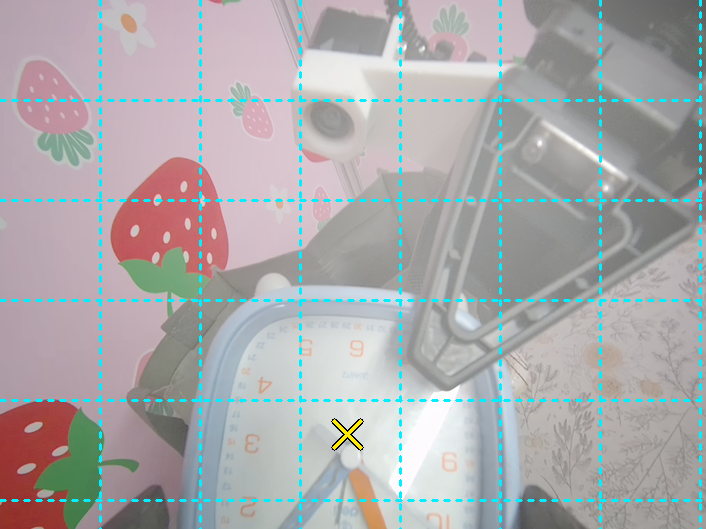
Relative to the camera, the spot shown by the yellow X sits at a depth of 10.7 cm.
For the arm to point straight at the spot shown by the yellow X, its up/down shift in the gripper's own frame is 0.5 cm up.
